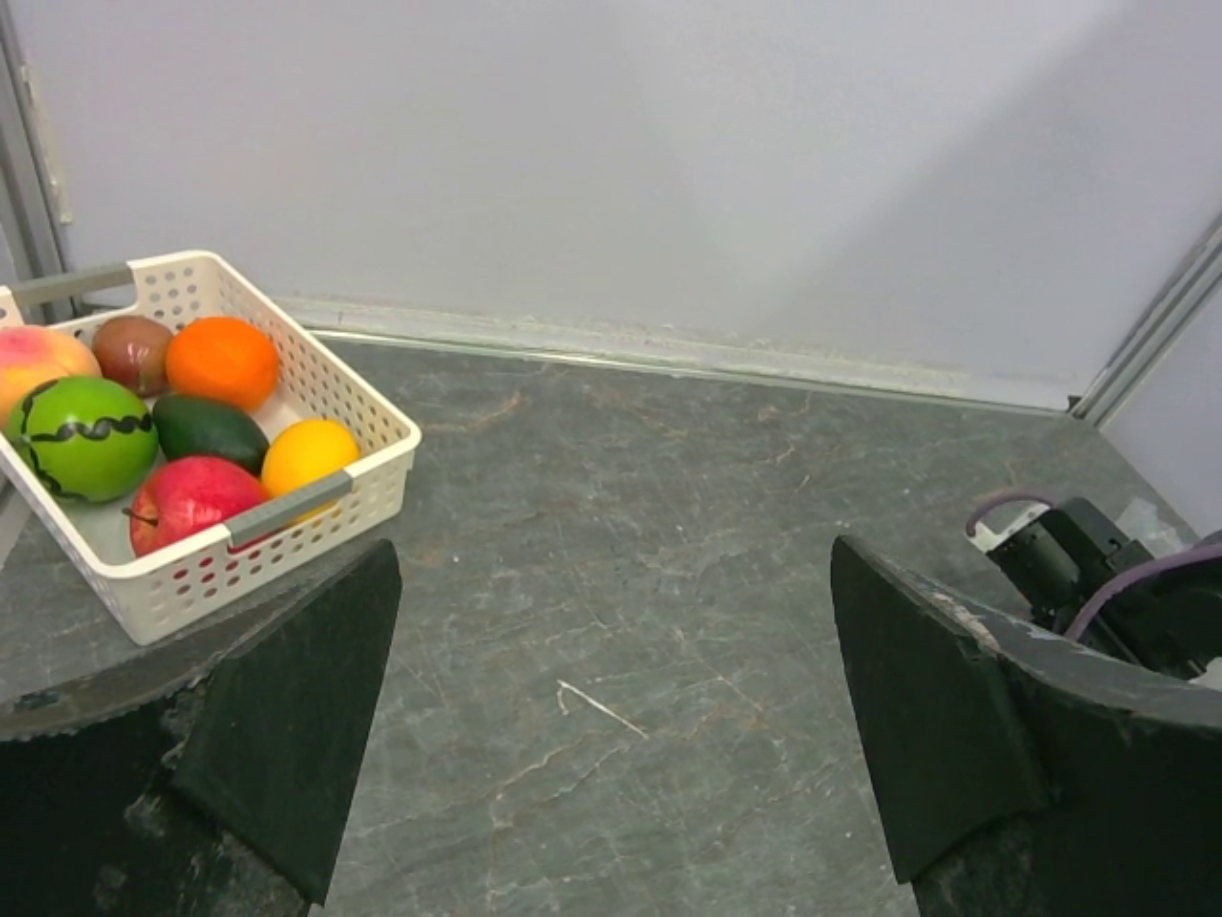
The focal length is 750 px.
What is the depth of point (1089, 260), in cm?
85.9
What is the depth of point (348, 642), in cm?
12.1
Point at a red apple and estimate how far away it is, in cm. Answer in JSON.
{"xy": [193, 491], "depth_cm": 44.6}
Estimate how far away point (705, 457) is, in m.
0.711
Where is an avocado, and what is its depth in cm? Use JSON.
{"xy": [193, 425], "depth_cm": 51.2}
